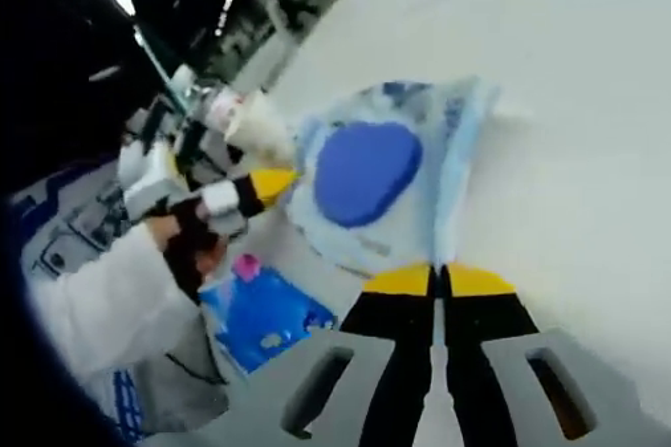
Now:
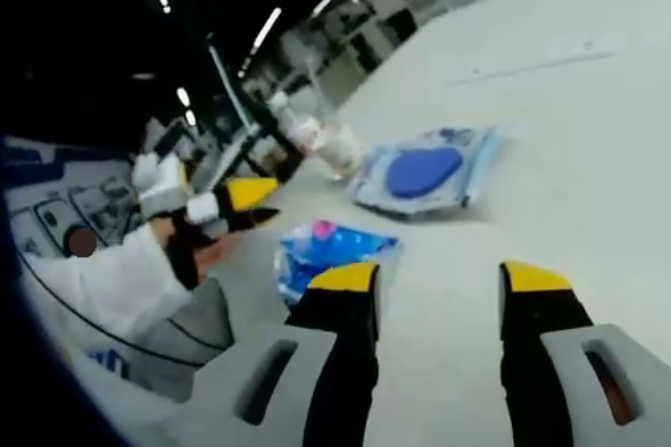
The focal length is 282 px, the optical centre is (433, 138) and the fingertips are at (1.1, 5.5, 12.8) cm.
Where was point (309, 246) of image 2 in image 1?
[232, 299]
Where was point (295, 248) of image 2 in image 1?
[216, 303]
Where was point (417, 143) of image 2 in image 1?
[355, 111]
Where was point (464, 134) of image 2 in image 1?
[419, 95]
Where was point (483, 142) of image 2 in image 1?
[452, 120]
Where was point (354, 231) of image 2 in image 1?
[279, 277]
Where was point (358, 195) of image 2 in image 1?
[290, 207]
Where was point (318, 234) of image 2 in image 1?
[242, 276]
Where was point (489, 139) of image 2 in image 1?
[465, 114]
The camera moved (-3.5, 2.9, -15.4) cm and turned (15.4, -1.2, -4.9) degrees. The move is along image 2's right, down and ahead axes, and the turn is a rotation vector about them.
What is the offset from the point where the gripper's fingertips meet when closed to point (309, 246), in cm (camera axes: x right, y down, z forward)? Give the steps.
In image 1: (232, 299)
Lens distortion: too large to triangulate
Estimated depth ≈ 27.2 cm
Right of the camera ≈ -13.6 cm
Down from the camera ≈ 11.9 cm
From the fingertips = (right, down, depth) − fingertips = (-13.6, 11.9, 27.2) − (1.1, 5.5, 12.8) = (-14.7, 6.4, 14.4) cm
Would the fingertips close on that exact spot? no
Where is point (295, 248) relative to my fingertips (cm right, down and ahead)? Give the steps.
In image 1: (216, 303)
Lens distortion: too large to triangulate
Estimated depth ≈ 26.5 cm
Right of the camera ≈ -15.2 cm
Down from the camera ≈ 12.1 cm
From the fingertips = (right, down, depth) − fingertips = (-15.2, 12.1, 26.5) − (1.1, 5.5, 12.8) = (-16.3, 6.6, 13.7) cm
Would the fingertips close on that exact spot? no
